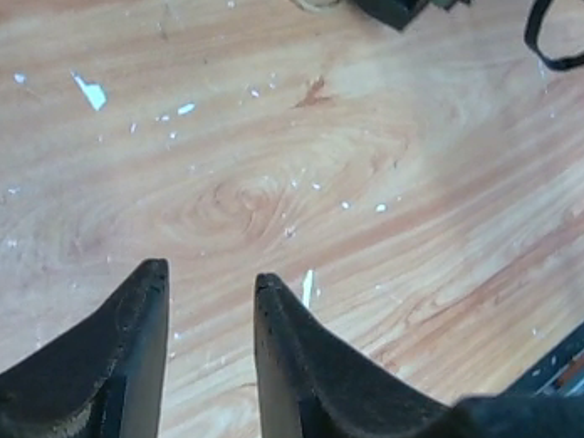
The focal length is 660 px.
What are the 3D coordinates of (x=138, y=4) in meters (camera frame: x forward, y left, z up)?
(0.253, 0.061, 0.086)

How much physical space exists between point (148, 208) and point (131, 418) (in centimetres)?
17.4

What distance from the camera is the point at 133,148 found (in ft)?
0.824

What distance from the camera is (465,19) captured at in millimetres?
404

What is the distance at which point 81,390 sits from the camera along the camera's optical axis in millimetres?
76

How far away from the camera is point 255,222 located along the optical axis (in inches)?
11.50

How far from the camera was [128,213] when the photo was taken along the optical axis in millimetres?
249

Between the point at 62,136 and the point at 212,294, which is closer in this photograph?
the point at 62,136

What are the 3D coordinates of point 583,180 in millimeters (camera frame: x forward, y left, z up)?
(495, -207, 28)

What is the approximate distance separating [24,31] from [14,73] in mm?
16

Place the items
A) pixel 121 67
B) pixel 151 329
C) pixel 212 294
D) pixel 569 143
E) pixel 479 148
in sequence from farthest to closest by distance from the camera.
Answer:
pixel 569 143
pixel 479 148
pixel 212 294
pixel 121 67
pixel 151 329

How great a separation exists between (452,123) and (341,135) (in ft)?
0.304

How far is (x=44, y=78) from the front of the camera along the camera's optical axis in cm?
22.7

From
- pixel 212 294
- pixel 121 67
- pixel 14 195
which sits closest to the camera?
pixel 14 195

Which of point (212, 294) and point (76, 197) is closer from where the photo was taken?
point (76, 197)

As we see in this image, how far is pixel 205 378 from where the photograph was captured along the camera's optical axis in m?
0.272

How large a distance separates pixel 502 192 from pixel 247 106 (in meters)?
0.203

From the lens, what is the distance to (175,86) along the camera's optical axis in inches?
10.42

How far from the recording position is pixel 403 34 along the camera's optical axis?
36.4 centimetres

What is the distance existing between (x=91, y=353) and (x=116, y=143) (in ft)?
0.553

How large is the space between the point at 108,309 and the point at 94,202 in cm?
13.9

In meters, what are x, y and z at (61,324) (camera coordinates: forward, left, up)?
(0.230, 0.083, -0.038)

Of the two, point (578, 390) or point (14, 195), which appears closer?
point (14, 195)
